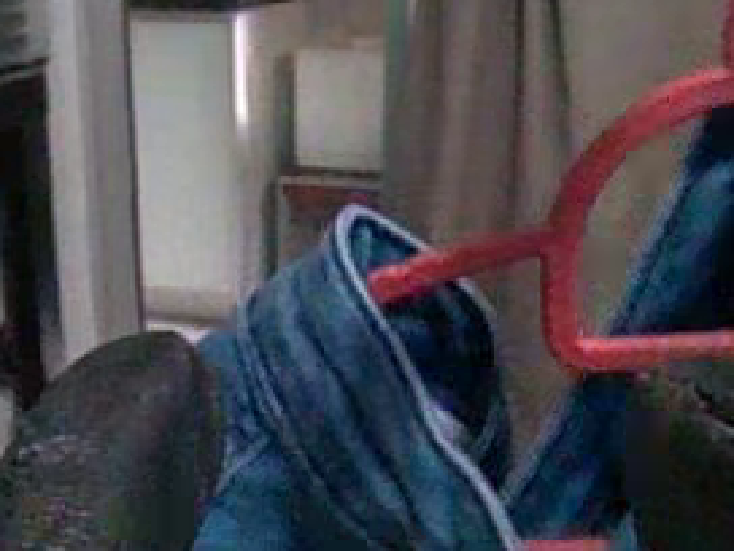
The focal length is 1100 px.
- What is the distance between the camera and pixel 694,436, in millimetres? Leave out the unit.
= 87
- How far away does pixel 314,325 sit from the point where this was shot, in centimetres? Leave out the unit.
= 19.8
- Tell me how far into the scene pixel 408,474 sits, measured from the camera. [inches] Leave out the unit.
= 7.2
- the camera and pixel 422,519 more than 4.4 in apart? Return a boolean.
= True
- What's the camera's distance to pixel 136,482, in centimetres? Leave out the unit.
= 7.5
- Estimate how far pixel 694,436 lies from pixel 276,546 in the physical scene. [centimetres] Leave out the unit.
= 12.2
